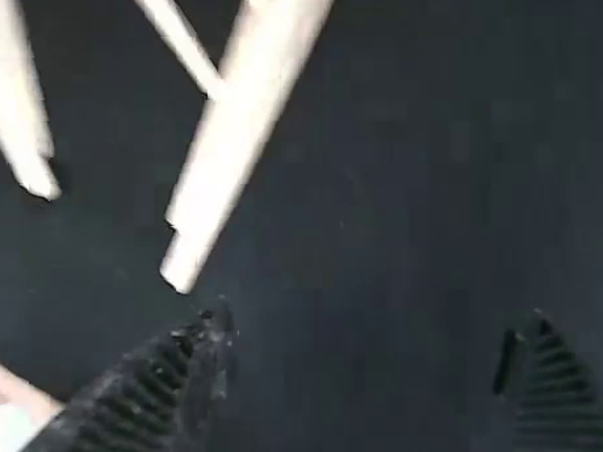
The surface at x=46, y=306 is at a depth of 8 in.
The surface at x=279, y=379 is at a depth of 9 in.
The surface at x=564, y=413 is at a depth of 4 in.
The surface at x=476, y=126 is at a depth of 9 in.
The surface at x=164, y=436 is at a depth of 4 in.
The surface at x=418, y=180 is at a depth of 9 in.
